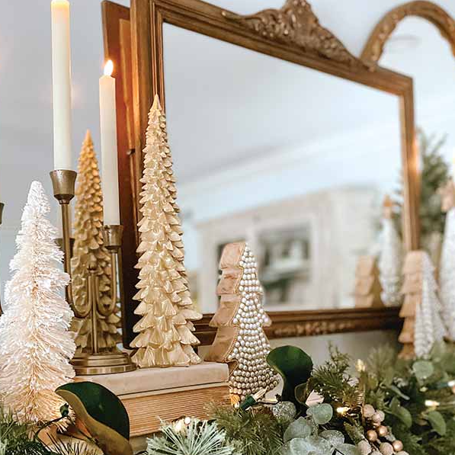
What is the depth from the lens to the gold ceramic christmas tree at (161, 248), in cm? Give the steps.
Edge pixels: (157, 95), (157, 367)
Actual size parallel to the image plane ≈ 35.5 cm
Size in pixels = 367 − 95 = 272 px
Focal length ≈ 570 px
Depth = focal length × actual size / size in pixels = 570 × 35.5 / 272 = 74.4 cm
